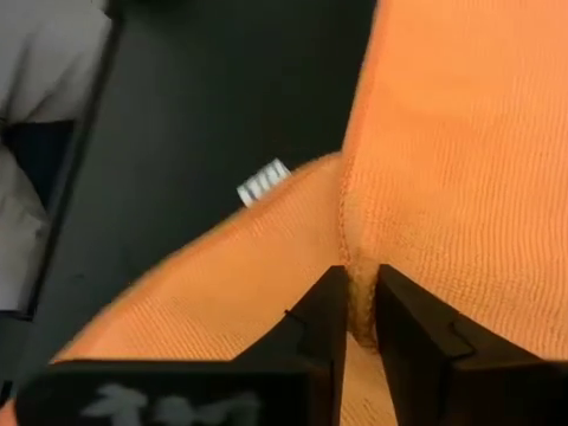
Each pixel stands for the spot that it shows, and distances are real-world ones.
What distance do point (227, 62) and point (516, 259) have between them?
0.490ft

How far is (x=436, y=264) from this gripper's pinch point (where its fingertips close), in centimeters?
3.3

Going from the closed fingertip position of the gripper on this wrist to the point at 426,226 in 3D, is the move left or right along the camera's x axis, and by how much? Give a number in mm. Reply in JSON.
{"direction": "right", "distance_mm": 27}

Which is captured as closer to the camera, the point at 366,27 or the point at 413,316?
the point at 413,316

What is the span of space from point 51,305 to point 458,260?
17.4 centimetres

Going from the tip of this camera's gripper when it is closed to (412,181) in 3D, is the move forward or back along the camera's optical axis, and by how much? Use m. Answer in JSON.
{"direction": "forward", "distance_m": 0.025}

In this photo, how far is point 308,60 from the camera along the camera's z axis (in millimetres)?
172

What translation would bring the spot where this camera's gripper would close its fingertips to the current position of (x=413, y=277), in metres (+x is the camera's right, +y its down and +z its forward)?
(0.021, 0.002, 0.014)

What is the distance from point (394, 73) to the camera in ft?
0.489

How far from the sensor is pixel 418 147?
0.138m

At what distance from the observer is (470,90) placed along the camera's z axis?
144 mm

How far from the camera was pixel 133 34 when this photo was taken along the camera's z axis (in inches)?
8.21

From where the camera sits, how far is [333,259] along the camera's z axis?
138mm

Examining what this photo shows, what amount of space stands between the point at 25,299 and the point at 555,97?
9.52 inches

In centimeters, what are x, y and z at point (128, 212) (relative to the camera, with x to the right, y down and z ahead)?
(-7.0, 0.0, 18.1)

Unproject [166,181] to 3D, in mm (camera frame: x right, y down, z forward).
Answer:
(-52, -14, 179)

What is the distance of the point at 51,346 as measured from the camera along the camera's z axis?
0.577ft

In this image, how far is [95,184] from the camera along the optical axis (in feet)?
0.628

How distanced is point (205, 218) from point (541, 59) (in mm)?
149

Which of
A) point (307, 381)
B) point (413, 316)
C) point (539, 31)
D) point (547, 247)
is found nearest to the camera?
point (307, 381)

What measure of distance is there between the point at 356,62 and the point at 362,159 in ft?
0.183

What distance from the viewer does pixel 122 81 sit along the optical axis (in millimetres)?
202

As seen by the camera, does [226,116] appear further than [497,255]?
Yes

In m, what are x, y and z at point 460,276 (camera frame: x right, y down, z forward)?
(0.058, 0.021, 0.121)

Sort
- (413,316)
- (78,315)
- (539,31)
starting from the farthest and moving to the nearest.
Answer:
1. (78,315)
2. (539,31)
3. (413,316)

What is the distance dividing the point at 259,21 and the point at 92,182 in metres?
0.110
